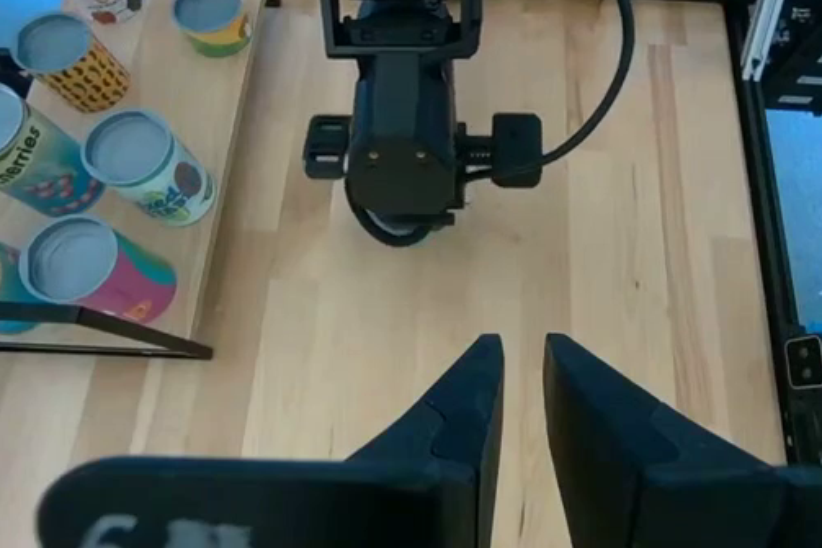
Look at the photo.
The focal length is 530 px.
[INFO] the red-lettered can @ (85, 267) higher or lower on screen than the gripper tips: Higher.
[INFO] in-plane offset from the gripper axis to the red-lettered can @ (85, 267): Left by 10.9 in, down by 2.8 in.
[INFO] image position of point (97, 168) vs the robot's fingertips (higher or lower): Higher.
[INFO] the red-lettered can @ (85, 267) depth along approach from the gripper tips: 9.5 in.
